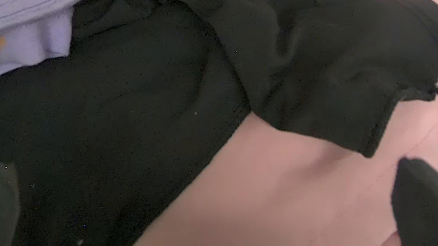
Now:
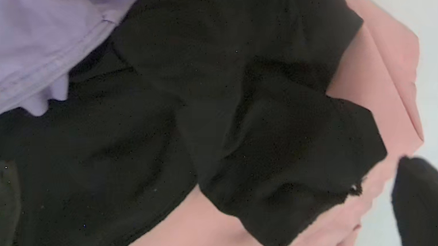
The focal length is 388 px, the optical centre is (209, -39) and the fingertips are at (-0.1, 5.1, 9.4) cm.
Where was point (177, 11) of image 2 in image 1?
out of view
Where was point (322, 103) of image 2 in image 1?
[375, 2]
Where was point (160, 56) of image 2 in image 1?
out of view
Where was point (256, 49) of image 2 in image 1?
out of view
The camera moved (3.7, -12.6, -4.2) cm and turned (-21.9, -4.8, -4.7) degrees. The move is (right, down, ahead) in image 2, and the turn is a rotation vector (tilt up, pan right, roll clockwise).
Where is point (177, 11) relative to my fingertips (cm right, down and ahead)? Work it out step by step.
Same point in image 1: out of view, so can't triangulate
Estimated depth ≈ 25.1 cm
Right of the camera ≈ -2.0 cm
Down from the camera ≈ 3.0 cm
Offset = (right, down, depth) − fingertips = (-2.0, 3.0, 25.1) − (-0.1, 5.1, 9.4) = (-1.9, -2.1, 15.7) cm
If I closed now, would that point be between the fingertips? no
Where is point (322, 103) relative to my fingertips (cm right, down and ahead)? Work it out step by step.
Same point in image 1: (375, 2)
Lens distortion: small
With the camera's turn undone = (375, 2) rotated by (21.9, 4.8, 4.7) degrees = (423, -134)
Disparity in y = -134 − 103 = -237 px
Pixels from centre = -134 − (-39) = -95 px
Depth = (focal length × move down − pixels from centre × move ahead) ÷ disparity = (388 × (-12.6) − (-95) × (-4.2)) ÷ (-237) = (-4888.8 − 399) ÷ (-237) = -5287.8 ÷ (-237) = 22.3 cm
Right of the camera ≈ 6.5 cm
Down from the camera ≈ 7.6 cm
Offset = (right, down, depth) − fingertips = (6.5, 7.6, 22.3) − (-0.1, 5.1, 9.4) = (6.6, 2.5, 12.9) cm
If I closed now, would that point be between the fingertips? no
